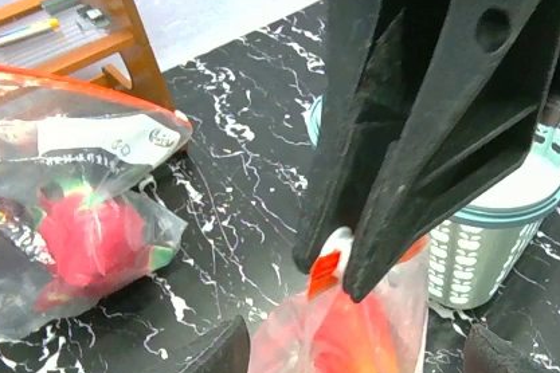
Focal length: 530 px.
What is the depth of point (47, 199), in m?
0.451
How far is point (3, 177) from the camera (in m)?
0.433
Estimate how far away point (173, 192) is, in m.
0.593
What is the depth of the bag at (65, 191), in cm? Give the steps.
Actual size ~ 21.3 cm
Edge pixels: (65, 79), (65, 315)
Apparent size = 315 - 79 = 236 px
Depth = focal length * actual size / apparent size = 530 * 21.3 / 236 = 47.8 cm
